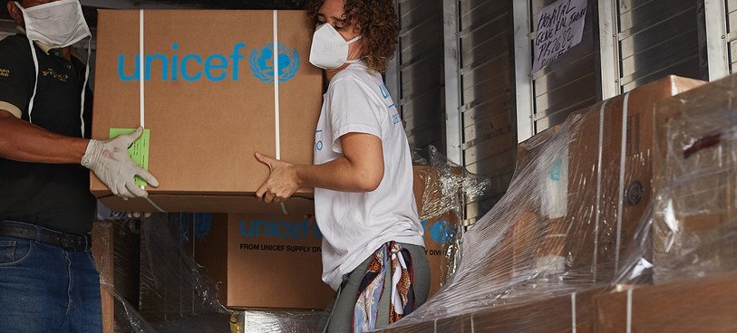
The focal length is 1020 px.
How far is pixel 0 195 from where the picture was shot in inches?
115

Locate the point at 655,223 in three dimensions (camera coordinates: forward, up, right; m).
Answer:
(1.81, -0.10, 0.50)

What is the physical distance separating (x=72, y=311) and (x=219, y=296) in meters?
0.91

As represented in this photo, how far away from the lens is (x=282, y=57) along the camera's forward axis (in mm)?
3087

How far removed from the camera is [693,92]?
1796 mm

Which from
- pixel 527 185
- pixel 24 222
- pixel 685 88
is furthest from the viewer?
pixel 24 222

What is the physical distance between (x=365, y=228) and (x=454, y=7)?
1943 millimetres

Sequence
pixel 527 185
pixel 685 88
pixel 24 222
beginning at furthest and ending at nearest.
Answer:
1. pixel 24 222
2. pixel 527 185
3. pixel 685 88

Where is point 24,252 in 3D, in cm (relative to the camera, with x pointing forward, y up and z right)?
(285, -25, -98)

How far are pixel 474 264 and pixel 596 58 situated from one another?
4.20 ft

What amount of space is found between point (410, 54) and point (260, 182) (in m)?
2.11

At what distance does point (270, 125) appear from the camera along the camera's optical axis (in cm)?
302

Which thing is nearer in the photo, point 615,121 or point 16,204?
point 615,121

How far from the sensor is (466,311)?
225 centimetres

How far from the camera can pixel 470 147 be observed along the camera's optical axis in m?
4.33

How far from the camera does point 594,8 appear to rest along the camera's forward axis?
355 cm

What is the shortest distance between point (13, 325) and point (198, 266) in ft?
4.29

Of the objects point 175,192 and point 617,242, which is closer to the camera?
point 617,242

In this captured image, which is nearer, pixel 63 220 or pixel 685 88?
pixel 685 88

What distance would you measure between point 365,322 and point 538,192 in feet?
2.08

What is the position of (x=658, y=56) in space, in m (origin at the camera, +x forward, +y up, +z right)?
(3.31, 0.35, 0.93)

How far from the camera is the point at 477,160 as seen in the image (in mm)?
4271

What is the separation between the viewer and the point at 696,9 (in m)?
3.09
